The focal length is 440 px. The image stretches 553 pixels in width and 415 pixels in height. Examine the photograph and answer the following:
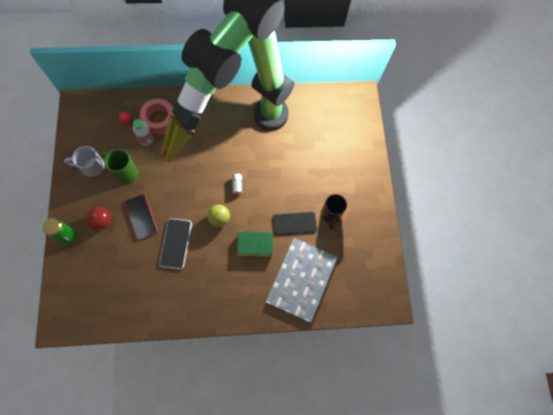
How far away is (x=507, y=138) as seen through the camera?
2340mm

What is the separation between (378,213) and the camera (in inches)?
58.80

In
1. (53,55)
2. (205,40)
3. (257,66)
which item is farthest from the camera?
(53,55)

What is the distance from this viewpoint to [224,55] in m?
0.975

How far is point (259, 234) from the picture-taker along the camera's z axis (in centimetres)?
141.8

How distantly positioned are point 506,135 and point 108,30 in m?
2.228

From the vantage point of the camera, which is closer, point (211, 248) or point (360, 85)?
point (211, 248)

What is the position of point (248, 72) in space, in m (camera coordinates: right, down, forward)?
(-0.099, -0.476, 1.554)

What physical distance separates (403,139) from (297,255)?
118.4cm

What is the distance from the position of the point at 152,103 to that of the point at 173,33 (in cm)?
110.8

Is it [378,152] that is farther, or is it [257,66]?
[378,152]

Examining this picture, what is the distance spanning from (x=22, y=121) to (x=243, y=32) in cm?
174.5

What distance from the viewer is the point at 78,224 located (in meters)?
1.432

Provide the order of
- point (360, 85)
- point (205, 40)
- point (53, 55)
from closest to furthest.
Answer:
point (205, 40)
point (53, 55)
point (360, 85)

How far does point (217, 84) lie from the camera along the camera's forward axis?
101.2 centimetres

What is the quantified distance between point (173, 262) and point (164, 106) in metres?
0.544

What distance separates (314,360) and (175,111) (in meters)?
1.320

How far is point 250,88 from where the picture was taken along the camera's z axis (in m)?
1.619

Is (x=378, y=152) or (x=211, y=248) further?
(x=378, y=152)

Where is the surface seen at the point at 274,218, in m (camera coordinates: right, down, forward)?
(-0.007, 0.036, 1.462)

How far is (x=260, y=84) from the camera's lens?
1.370m

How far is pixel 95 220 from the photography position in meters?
1.372

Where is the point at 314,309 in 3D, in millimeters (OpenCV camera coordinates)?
(116, 315, 1369)
